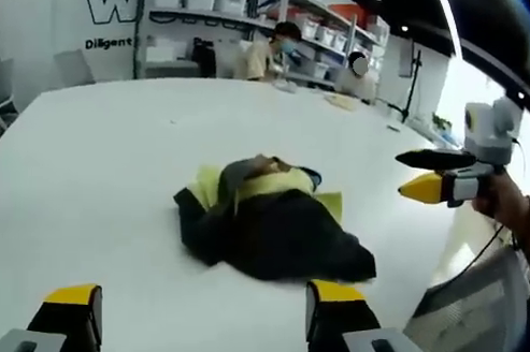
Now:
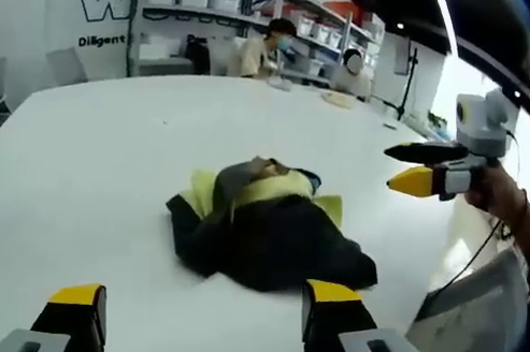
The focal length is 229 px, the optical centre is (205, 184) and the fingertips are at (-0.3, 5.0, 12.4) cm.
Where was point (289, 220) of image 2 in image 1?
[290, 214]
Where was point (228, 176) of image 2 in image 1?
[232, 171]
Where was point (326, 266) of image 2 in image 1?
[326, 259]
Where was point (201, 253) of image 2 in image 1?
[206, 243]
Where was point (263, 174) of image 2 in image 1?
[266, 170]
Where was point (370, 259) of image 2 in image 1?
[369, 252]
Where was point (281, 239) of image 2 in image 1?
[282, 231]
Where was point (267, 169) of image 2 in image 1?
[269, 166]
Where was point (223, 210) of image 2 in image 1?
[226, 203]
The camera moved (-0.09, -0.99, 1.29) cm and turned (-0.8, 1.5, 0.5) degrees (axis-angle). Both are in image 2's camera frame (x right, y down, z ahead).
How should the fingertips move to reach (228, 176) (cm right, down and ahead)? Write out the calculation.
Same point in image 1: (232, 171)
Lens distortion: small
Without the rotation = (232, 171) rotated by (0.8, -1.5, -0.5) degrees = (226, 168)
Parallax in y = 168 - 176 = -8 px, too small to triangulate
Depth by eye: about 24.3 cm
Right of the camera = (x - centre x) * depth / focal length = (228 - 205) * 24.3 / 229 = 2.4 cm
Down from the camera = (y - centre y) * depth / focal length = (176 - 184) * 24.3 / 229 = -0.8 cm
From the fingertips = (right, down, depth) - fingertips = (2.4, -0.8, 24.3) - (-0.3, 5.0, 12.4) = (2.7, -5.8, 11.9) cm
Between the fingers? no
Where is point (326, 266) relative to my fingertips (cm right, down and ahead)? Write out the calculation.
Same point in image 1: (326, 259)
Lens distortion: too large to triangulate
Depth by eye: about 20.6 cm
Right of the camera: about 12.8 cm
Down from the camera: about 8.7 cm
From the fingertips = (right, down, depth) - fingertips = (12.8, 8.7, 20.6) - (-0.3, 5.0, 12.4) = (13.1, 3.7, 8.2) cm
Between the fingers? no
